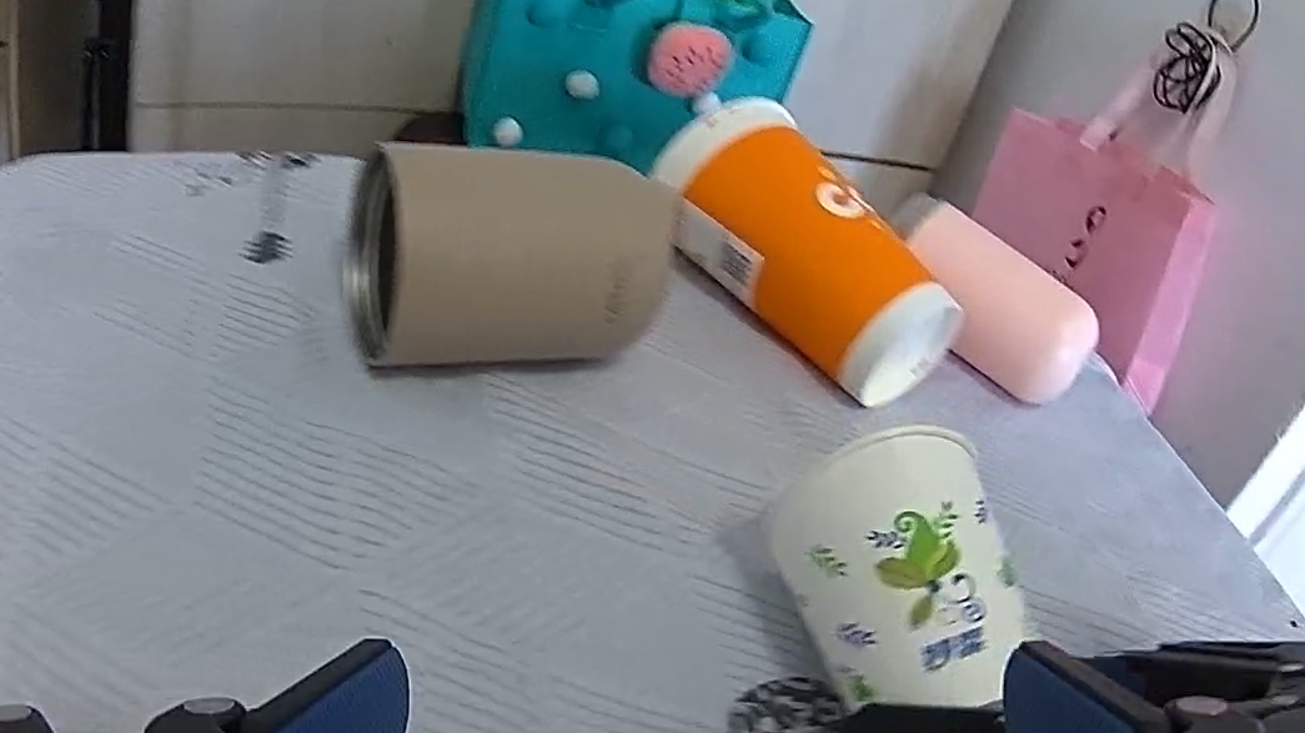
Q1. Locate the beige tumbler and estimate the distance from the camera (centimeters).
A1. (498, 260), 28.7 centimeters

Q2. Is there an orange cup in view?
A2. Yes

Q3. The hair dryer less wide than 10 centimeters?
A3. I'd need a view that shows the hair dryer, and this one doesn't.

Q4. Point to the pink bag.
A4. (1110, 246)

